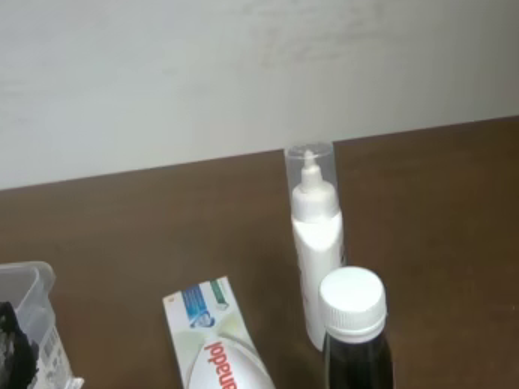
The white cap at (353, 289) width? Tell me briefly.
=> roughly 2.9 centimeters
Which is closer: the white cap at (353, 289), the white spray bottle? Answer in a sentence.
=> It looks like the white cap is nearer.
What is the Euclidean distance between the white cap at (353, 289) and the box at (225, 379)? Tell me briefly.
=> About 12.1 centimeters.
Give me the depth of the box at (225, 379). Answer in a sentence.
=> I'd estimate 29.2 centimeters.
